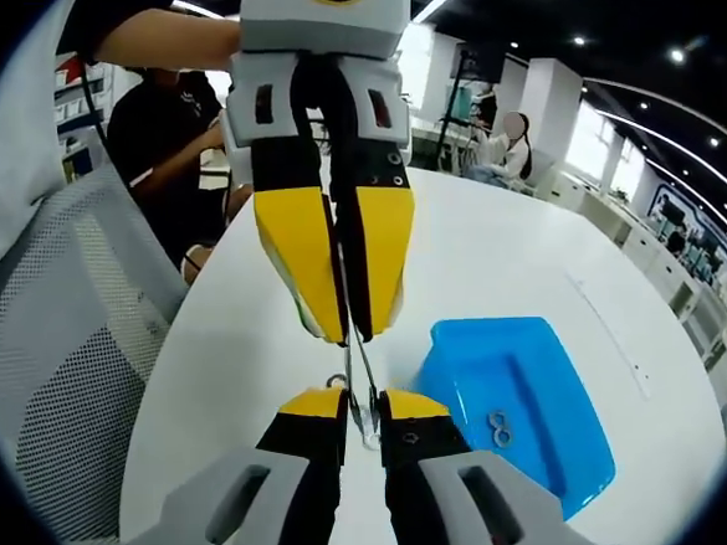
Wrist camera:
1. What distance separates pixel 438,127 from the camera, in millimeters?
2038 millimeters.
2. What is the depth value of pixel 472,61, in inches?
50.6 inches.
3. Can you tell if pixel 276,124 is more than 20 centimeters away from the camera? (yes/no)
No.
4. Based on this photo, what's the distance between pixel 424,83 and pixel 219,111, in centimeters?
387.8 centimeters.
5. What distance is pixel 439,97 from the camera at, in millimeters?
3377 millimeters.
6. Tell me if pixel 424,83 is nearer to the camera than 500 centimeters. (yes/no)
Yes.
